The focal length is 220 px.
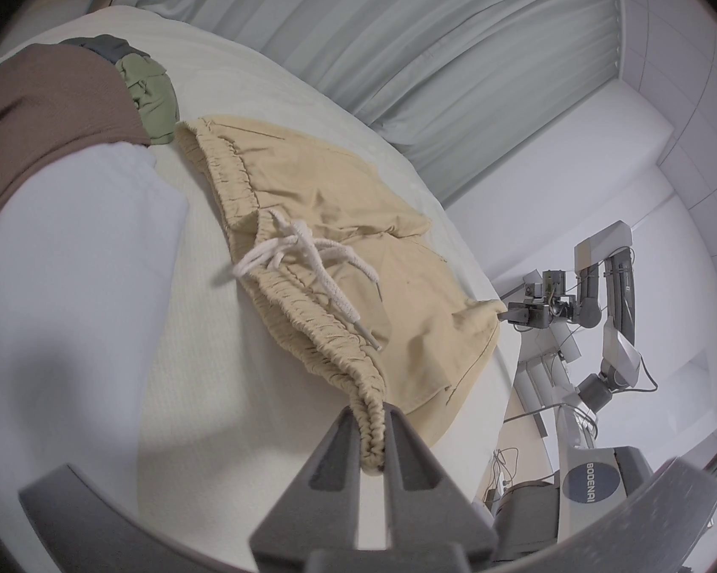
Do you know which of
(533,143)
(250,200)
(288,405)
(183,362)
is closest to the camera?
(183,362)

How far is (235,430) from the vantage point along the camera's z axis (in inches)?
3.44

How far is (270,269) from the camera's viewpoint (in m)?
0.129

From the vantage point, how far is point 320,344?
0.098m

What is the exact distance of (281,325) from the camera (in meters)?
0.119

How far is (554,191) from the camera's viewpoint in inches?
59.22

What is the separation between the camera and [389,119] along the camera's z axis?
1189 mm

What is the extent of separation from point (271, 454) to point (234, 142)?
0.240 meters

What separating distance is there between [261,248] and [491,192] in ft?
7.823

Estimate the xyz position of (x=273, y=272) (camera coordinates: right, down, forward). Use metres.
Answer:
(-0.051, -0.008, 0.128)

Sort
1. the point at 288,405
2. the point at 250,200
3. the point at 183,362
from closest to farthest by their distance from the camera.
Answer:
the point at 183,362
the point at 288,405
the point at 250,200

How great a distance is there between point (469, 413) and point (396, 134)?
1.583 meters

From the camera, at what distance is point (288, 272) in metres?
0.130

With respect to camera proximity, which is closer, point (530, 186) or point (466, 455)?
point (466, 455)

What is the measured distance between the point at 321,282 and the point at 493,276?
2580 millimetres

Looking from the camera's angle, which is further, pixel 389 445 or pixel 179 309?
pixel 179 309

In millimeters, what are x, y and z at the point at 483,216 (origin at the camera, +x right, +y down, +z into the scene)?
(1231, -704, 1950)

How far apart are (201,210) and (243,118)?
0.495ft

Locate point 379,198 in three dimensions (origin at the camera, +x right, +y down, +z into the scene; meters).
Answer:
(0.033, -0.137, 0.329)

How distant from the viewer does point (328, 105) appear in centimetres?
77.7

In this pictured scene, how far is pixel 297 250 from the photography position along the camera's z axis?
5.45 inches

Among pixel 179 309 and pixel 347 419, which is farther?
pixel 179 309

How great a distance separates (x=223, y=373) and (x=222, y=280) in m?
0.058
